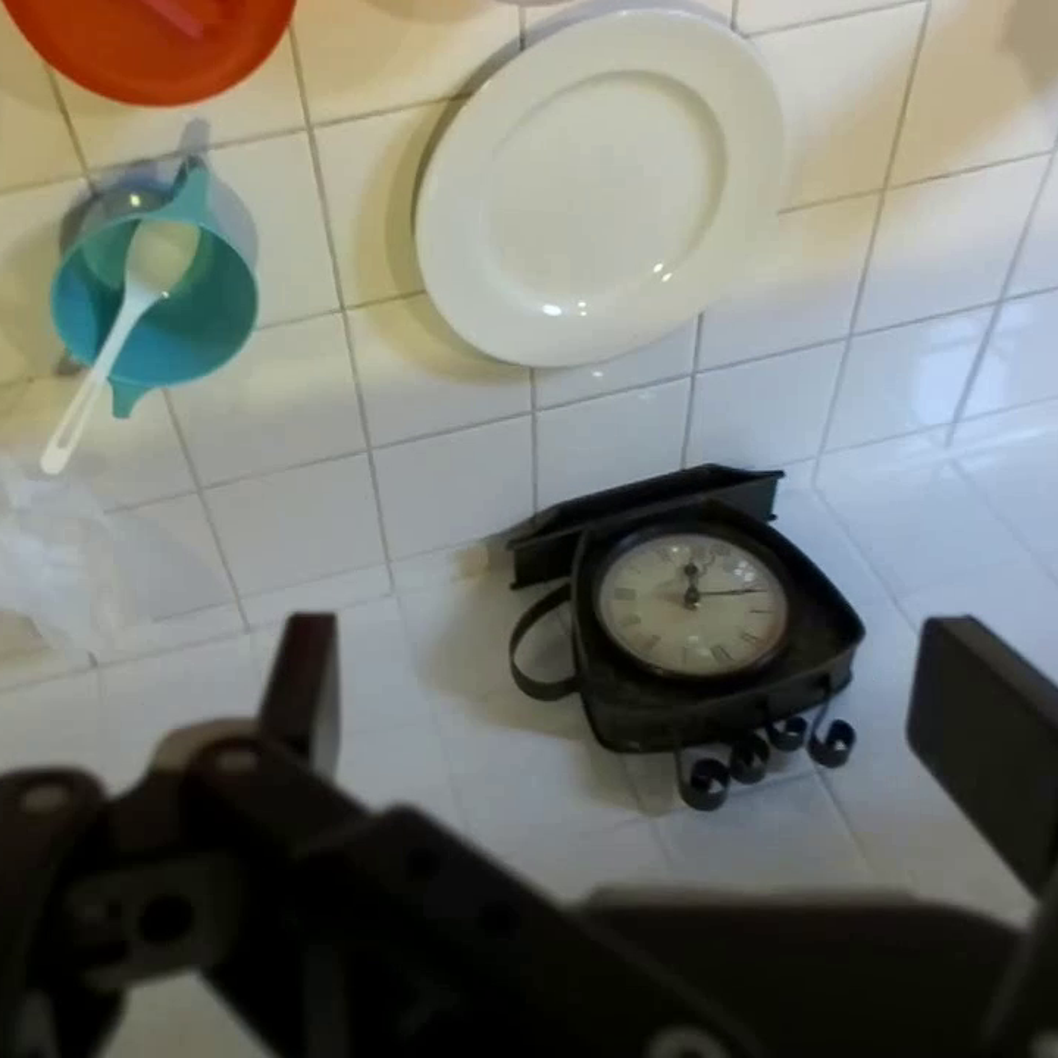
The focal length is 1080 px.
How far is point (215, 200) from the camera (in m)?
0.505
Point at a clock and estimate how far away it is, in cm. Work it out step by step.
Location: (716, 629)
Edges: (525, 692), (837, 589)
Size in the image = sqrt((837 - 525)^2 + (692 - 589)^2) = 329 px
Real size: about 21.0 cm
Distance from the camera = focal length * real size / size in the image = 1080 * 21.0 / 329 = 68.9 cm
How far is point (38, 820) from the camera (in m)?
0.104
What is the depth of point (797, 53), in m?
0.561
